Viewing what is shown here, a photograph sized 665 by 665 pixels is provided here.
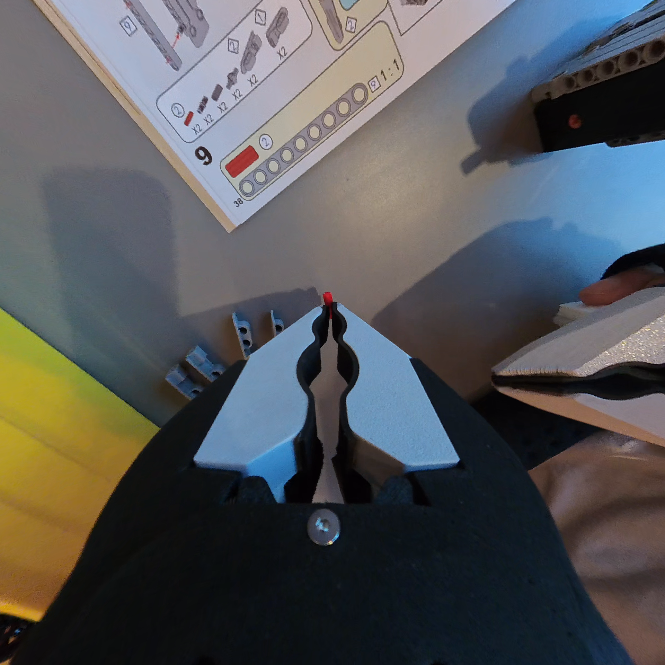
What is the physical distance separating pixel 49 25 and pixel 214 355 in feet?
0.49

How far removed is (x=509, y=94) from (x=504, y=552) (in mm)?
195

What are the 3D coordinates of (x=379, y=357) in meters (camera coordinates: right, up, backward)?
(0.016, -0.009, -0.096)

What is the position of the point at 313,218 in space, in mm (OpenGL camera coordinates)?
(-10, 61, -149)

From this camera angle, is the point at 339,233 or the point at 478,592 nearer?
the point at 478,592

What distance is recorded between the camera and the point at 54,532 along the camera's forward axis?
9.9 centimetres

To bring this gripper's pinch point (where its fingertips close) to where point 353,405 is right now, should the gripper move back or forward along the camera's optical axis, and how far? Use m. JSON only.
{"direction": "back", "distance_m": 0.074}

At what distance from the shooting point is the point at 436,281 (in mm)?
178

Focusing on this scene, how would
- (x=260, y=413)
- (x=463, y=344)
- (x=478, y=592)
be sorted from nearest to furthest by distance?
(x=478, y=592) < (x=260, y=413) < (x=463, y=344)

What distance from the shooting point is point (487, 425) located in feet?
0.24

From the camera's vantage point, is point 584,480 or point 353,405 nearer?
point 353,405

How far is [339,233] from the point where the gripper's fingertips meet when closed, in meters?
0.04

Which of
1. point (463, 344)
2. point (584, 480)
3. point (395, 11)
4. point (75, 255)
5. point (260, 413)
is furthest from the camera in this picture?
point (584, 480)

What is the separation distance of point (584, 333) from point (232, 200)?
161mm

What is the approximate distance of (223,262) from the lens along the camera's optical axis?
0.15m

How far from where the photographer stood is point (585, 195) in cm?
17.4

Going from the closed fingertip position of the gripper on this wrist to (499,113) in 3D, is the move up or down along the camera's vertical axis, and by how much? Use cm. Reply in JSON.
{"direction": "up", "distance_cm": 10.0}

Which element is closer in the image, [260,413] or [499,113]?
[260,413]

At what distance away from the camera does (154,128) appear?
121 millimetres

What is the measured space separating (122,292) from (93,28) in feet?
0.34

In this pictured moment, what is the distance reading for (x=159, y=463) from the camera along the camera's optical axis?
65mm

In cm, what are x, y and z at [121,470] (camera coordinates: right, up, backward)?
(-10.4, -6.8, -13.8)

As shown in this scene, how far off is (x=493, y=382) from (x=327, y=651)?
0.11 metres

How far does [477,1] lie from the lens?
0.11 m

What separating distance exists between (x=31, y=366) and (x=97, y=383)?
3.1 cm

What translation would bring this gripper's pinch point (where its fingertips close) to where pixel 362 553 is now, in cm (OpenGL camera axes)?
(0.6, -5.1, 10.6)

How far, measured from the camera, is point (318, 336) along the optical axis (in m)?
0.12
